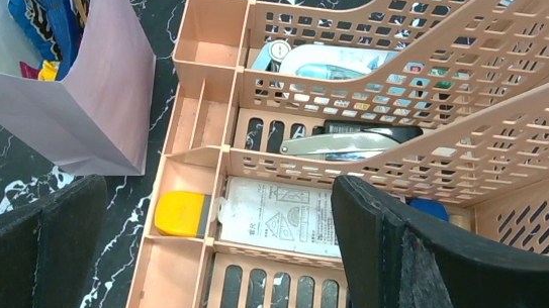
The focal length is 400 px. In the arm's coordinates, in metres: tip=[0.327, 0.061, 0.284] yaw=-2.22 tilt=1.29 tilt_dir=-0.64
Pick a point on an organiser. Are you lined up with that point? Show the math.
Organiser: pixel (248, 304)
Where the gripper would land if lowered vertically: (231, 251)
Error right in the picture ≈ 0.014 m
Error up in the picture ≈ -0.041 m
Picture right, in the arm's axes = (cos(yaw), sin(yaw)) = (cos(-2.22), sin(-2.22)) = (-0.605, -0.797)
Picture up, in the arm's axes = (-sin(yaw), cos(yaw)) = (0.797, -0.605)
Move = error right * picture right + error up * picture up = 0.014 * (-0.605, -0.797) + (-0.041) * (0.797, -0.605) = (-0.041, 0.014) m
Goal = tip + move = (0.327, 0.061) + (-0.041, 0.014) = (0.286, 0.075) m
Length of the move = sqrt((-0.041)^2 + 0.014^2) = 0.043 m
Lined up (within 0.02 m)? 0.043 >= 0.02, so no
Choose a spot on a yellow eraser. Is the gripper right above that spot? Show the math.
Yellow eraser: pixel (181, 211)
Where the gripper would land if lowered vertically: (231, 251)
Error right in the picture ≈ -0.046 m
Error up in the picture ≈ 0.038 m
Picture right, in the arm's axes = (cos(yaw), sin(yaw)) = (cos(-2.22), sin(-2.22)) = (-0.605, -0.797)
Picture up, in the arm's axes = (-sin(yaw), cos(yaw)) = (0.797, -0.605)
Move = error right * picture right + error up * picture up = -0.046 * (-0.605, -0.797) + 0.038 * (0.797, -0.605) = (0.058, 0.014) m
Goal = tip + move = (0.327, 0.061) + (0.058, 0.014) = (0.385, 0.075) m
Length of the move = sqrt(0.058^2 + 0.014^2) = 0.060 m
Lined up (within 0.02 m)? 0.060 >= 0.02, so no
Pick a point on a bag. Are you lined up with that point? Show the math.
Bag: pixel (84, 120)
Where the gripper would land if lowered vertically: (231, 251)
Error right in the picture ≈ -0.106 m
Error up in the picture ≈ 0.083 m
Picture right, in the arm's axes = (cos(yaw), sin(yaw)) = (cos(-2.22), sin(-2.22)) = (-0.605, -0.797)
Picture up, in the arm's axes = (-sin(yaw), cos(yaw)) = (0.797, -0.605)
Move = error right * picture right + error up * picture up = -0.106 * (-0.605, -0.797) + 0.083 * (0.797, -0.605) = (0.130, 0.034) m
Goal = tip + move = (0.327, 0.061) + (0.130, 0.034) = (0.457, 0.095) m
Length of the move = sqrt(0.130^2 + 0.034^2) = 0.134 m
Lined up (within 0.02 m)? 0.134 >= 0.02, so no
